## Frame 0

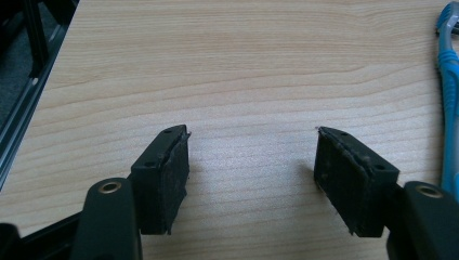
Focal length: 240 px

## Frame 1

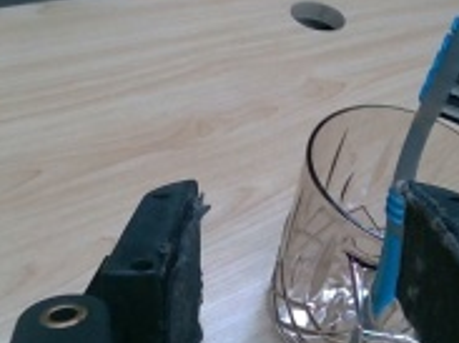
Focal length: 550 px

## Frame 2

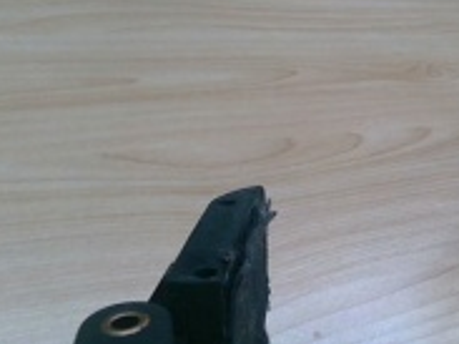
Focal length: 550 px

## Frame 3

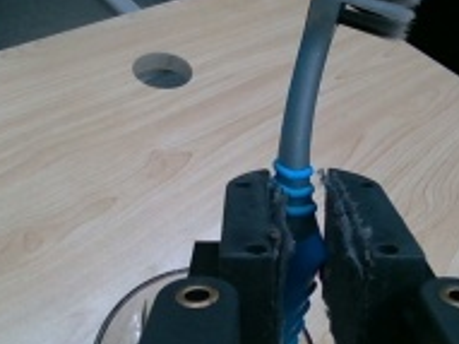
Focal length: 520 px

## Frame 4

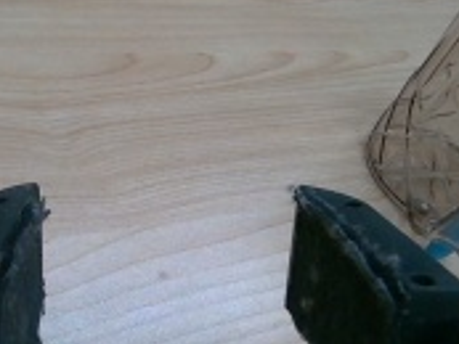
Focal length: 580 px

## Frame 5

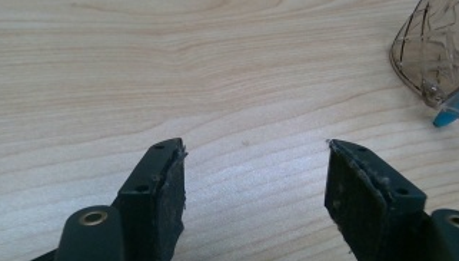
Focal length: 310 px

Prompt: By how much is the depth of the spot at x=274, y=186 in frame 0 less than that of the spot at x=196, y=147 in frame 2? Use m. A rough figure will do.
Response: 0.19

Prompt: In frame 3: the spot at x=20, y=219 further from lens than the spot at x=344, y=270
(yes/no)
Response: Yes

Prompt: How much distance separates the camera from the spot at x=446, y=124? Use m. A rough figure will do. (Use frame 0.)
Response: 0.12

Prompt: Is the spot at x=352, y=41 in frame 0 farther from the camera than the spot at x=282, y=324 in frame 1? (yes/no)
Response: No

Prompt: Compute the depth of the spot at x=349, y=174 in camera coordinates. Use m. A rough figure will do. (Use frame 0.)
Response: 0.07

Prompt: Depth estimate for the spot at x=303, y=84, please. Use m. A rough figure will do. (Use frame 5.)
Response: 0.18

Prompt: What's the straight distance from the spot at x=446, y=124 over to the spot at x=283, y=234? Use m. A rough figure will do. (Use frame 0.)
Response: 0.10

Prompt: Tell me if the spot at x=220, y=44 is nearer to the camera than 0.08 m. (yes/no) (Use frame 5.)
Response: No

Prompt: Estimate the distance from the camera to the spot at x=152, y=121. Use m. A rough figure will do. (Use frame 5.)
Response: 0.15

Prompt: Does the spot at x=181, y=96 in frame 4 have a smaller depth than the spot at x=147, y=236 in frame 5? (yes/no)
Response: No

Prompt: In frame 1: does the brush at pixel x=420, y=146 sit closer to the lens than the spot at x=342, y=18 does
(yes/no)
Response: Yes

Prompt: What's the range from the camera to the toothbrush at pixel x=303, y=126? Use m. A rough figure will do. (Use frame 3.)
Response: 0.10

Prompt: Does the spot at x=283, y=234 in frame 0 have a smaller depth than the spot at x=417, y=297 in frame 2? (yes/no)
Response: Yes

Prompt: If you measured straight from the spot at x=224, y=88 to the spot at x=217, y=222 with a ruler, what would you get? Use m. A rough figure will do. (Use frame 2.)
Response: 0.24

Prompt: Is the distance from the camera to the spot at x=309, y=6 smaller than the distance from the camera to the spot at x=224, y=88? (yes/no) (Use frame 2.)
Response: No

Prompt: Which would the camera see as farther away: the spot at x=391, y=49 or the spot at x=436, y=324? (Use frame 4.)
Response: spot at x=391, y=49

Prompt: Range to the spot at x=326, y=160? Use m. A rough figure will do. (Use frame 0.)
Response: 0.09

